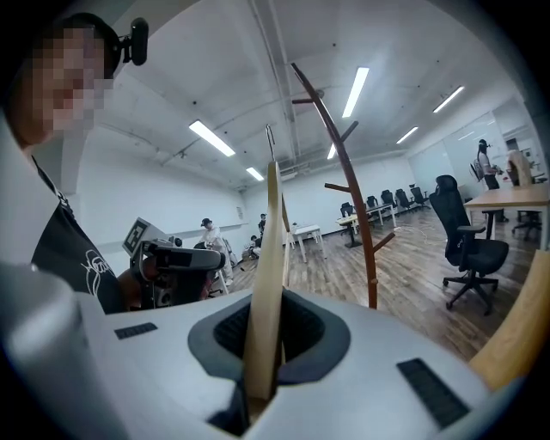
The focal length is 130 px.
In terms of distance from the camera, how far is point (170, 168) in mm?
2356

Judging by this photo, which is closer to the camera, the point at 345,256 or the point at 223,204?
the point at 345,256

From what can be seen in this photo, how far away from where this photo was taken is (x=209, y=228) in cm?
286.3

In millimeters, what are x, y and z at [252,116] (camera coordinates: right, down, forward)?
(-471, -2162, 2235)

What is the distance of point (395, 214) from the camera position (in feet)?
13.959

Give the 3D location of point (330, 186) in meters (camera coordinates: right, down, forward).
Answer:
(0.189, -0.116, 0.416)

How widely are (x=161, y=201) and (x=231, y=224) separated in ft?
8.229

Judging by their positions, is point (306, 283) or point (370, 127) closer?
point (306, 283)

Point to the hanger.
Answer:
(267, 284)

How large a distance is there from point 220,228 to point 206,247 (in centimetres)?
165.2

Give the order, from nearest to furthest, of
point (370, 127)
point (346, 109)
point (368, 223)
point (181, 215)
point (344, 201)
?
point (368, 223)
point (346, 109)
point (181, 215)
point (370, 127)
point (344, 201)

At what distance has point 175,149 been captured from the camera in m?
2.119

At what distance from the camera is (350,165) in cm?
36.9

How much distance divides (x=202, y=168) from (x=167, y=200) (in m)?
1.304

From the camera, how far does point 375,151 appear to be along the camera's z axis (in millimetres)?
4120

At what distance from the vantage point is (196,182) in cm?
313.1

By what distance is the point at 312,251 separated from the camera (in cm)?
366.7

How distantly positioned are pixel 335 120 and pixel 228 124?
109.69 inches
